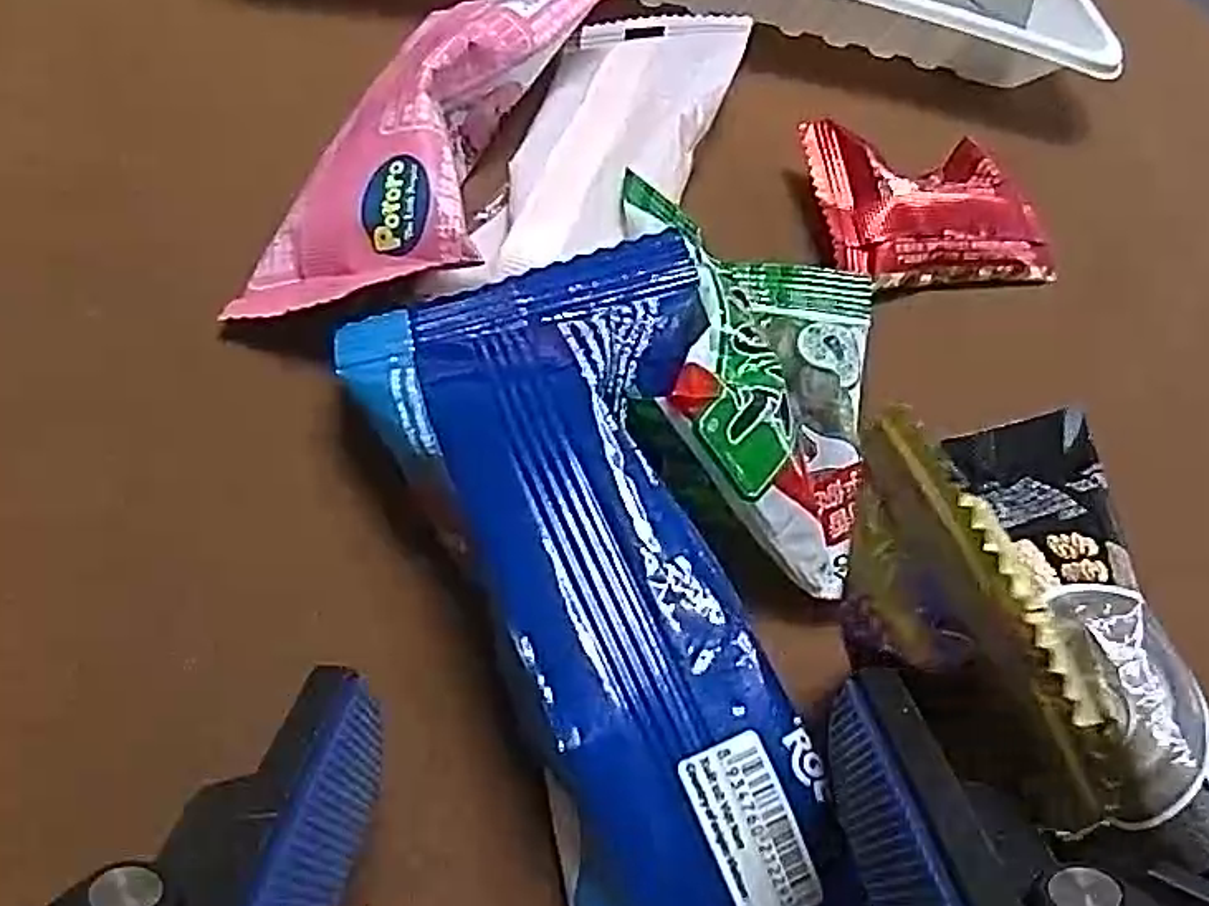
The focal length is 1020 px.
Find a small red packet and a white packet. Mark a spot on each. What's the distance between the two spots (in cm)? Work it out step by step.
Small red packet: pixel (925, 210), depth ≈ 22.3 cm
White packet: pixel (619, 119), depth ≈ 20.2 cm
Difference across the image ≈ 7.3 cm
Depth difference = 22.3 - 20.2 = 2.1 cm
Total distance = √(difference across the image² + depth difference²) = √(7.3² + 2.1²) = 7.6 cm
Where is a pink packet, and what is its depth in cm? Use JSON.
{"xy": [387, 169], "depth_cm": 17.2}
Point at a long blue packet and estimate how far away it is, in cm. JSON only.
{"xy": [619, 681], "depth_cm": 12.2}
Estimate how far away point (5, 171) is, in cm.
17.5
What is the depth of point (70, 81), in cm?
19.3
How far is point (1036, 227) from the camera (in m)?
0.24
